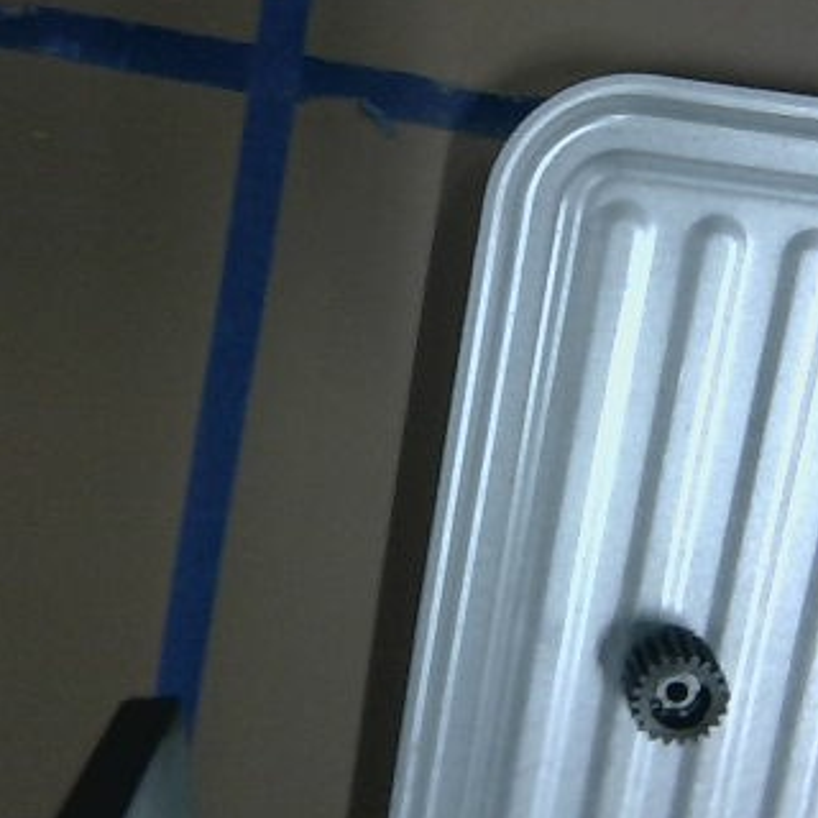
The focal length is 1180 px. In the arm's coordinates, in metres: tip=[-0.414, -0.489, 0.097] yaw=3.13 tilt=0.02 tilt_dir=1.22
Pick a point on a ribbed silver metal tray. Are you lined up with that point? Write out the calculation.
Ribbed silver metal tray: at (750, 297)
Where the gripper would land: (515, 520)
Offset right in the picture ≈ 0.048 m
Offset up in the picture ≈ 0.047 m
Picture right, in the arm's axes = (cos(yaw), sin(yaw)) = (cos(3.13), sin(3.13)) = (-1.000, 0.012)
Picture up, in the arm's axes = (-sin(yaw), cos(yaw)) = (-0.012, -1.000)
Move = offset right × picture right + offset up × picture up = 0.048 × (-1.000, 0.012) + 0.047 × (-0.012, -1.000) = (-0.049, -0.046) m
Goal = tip + move = (-0.414, -0.489) + (-0.049, -0.046) = (-0.463, -0.535) m
Length of the move = √((-0.049)² + (-0.046)²) = 0.067 m
Lined up (within 0.02 m)? 0.067 ≥ 0.02, so no
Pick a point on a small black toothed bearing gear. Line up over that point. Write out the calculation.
Small black toothed bearing gear: at (678, 694)
Where the gripper would land: (515, 520)
Offset right in the picture ≈ 0.034 m
Offset up in the picture ≈ -0.037 m
Picture right, in the arm's axes = (cos(yaw), sin(yaw)) = (cos(3.13), sin(3.13)) = (-1.000, 0.012)
Picture up, in the arm's axes = (-sin(yaw), cos(yaw)) = (-0.012, -1.000)
Move = offset right × picture right + offset up × picture up = 0.034 × (-1.000, 0.012) + (-0.037) × (-0.012, -1.000) = (-0.034, 0.037) m
Goal = tip + move = (-0.414, -0.489) + (-0.034, 0.037) = (-0.448, -0.452) m
Length of the move = √((-0.034)² + 0.037²) = 0.050 m
Lined up to begin with (within 0.02 m)? 0.050 ≥ 0.02, so no
